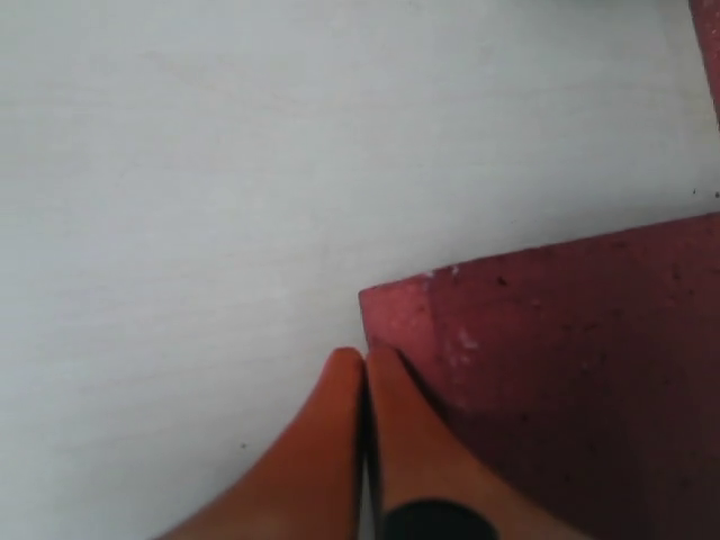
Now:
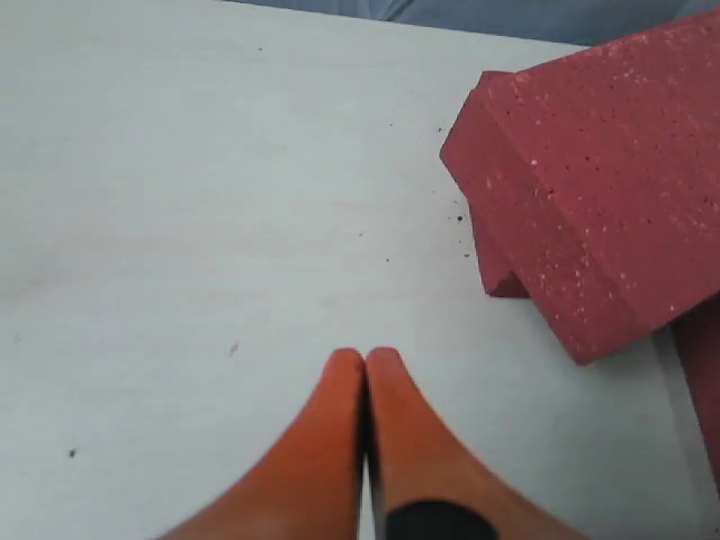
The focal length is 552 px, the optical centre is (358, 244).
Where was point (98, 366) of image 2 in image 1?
out of view
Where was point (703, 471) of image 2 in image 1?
[700, 108]
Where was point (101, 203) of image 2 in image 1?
out of view
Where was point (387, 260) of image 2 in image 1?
out of view
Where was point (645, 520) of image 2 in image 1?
[610, 178]
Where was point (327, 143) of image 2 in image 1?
out of view
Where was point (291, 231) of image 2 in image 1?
out of view
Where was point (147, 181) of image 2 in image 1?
out of view
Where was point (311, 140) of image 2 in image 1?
out of view
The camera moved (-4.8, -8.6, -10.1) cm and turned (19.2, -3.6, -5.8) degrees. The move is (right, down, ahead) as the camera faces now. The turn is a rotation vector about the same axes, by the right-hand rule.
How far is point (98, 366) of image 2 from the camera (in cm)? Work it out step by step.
In image 1: out of view, so can't triangulate
Depth by eye: about 25.0 cm
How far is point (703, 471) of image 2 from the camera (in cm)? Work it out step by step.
In image 1: (700, 108)
Lens distortion: small
Without the rotation = (700, 108) rotated by (-19.2, 3.6, 5.8) degrees = (747, 332)
Shift in y = 332 - 471 = -139 px
Pixels from centre = 332 - 244 = 88 px
Depth = (focal length * move down - pixels from centre * move ahead) / shift = (552 * (-8.6) - 88 * (-10.1)) / (-139) = (-4747.2 - (-888.8)) / (-139) = -3858.4 / (-139) = 27.8 cm
